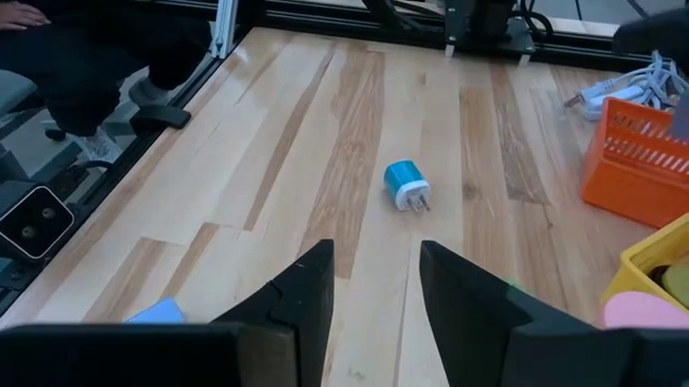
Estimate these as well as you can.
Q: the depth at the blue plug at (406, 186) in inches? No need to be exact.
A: 12 in
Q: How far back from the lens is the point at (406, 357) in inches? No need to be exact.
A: 9 in
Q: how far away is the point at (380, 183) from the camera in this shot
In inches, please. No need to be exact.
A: 13 in
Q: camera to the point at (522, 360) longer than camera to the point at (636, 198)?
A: Nope
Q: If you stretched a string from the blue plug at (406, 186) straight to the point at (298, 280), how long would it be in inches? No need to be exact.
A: 9 in
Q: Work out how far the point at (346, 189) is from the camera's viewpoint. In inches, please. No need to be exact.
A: 13 in
